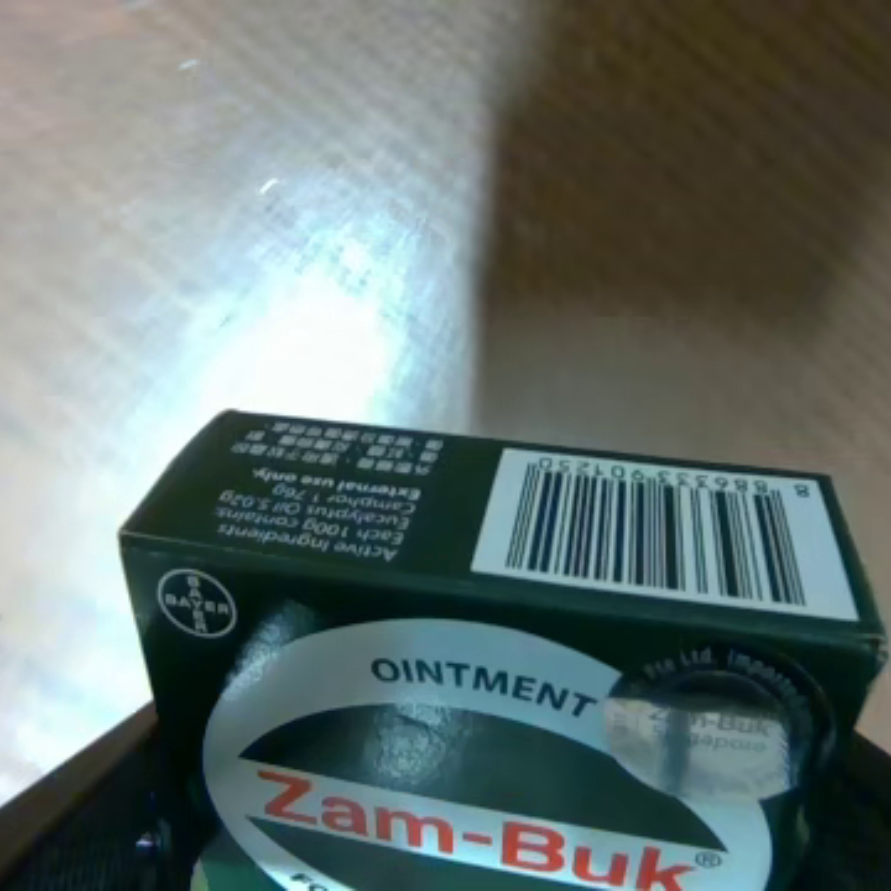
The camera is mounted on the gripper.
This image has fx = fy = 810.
The up/down offset of the green Zam-Buk box seen at column 516, row 654 from the tool axis, in the gripper's own frame, is 1 inch up.
